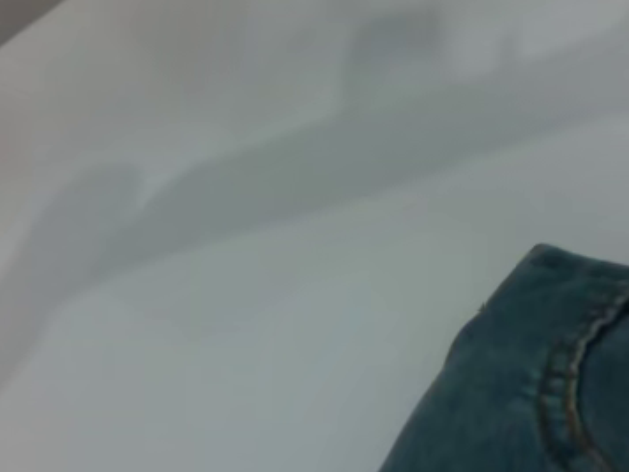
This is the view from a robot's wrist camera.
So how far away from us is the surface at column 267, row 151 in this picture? Close to 49.7 cm.
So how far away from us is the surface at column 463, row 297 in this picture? Close to 37.9 cm.
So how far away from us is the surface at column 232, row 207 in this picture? Close to 48.1 cm.
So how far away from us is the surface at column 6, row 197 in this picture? Close to 58.0 cm.
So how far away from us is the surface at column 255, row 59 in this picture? Close to 55.6 cm.
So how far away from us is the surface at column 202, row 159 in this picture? Close to 51.7 cm.
